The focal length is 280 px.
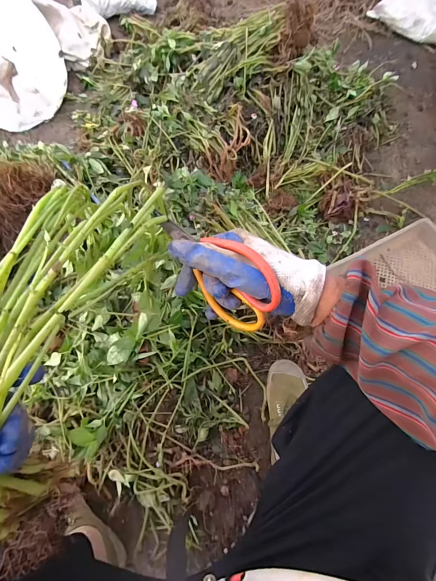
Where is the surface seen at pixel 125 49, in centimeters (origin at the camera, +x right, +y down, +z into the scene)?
(-35.2, -92.0, 108.3)

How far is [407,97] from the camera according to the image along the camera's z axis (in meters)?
1.111

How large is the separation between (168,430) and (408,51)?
5.677 ft

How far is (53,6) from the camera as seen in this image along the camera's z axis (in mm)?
1068

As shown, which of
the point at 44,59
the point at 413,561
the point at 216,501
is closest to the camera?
the point at 413,561

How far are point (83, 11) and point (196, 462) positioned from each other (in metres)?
1.670

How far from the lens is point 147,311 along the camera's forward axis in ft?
1.335

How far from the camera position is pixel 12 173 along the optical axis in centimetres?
58.7

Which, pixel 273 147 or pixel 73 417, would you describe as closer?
pixel 73 417

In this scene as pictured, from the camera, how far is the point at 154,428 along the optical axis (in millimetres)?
601

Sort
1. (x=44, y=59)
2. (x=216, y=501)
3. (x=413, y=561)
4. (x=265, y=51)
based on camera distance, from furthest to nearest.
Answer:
(x=44, y=59)
(x=265, y=51)
(x=216, y=501)
(x=413, y=561)

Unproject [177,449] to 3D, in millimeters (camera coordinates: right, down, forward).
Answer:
(-85, 333, 596)

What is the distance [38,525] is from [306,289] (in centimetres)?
33.8

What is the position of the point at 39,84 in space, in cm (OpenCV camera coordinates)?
(-64.7, -74.4, 103.0)

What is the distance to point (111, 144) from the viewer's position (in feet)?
2.629

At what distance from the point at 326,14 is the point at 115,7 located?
0.921 m

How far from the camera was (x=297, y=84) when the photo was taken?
2.925ft

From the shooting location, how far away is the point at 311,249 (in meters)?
0.810

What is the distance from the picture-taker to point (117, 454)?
0.599 meters

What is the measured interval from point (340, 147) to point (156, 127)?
0.585 metres

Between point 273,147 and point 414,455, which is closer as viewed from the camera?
point 414,455

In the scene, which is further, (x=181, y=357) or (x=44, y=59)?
(x=44, y=59)

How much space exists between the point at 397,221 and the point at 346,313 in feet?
2.641
